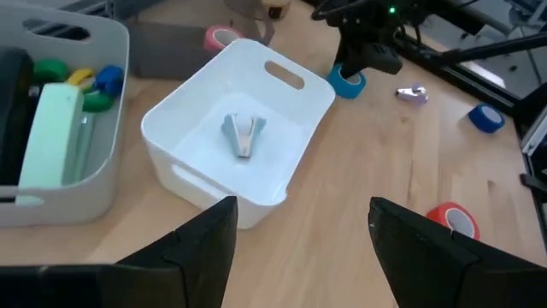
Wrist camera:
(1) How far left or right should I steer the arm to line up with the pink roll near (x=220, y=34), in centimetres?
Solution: 9.5 centimetres left
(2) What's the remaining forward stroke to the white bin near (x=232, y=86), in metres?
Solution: 0.294 metres
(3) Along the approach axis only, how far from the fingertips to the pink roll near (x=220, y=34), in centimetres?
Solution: 36.3 centimetres
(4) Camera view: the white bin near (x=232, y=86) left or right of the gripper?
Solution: left
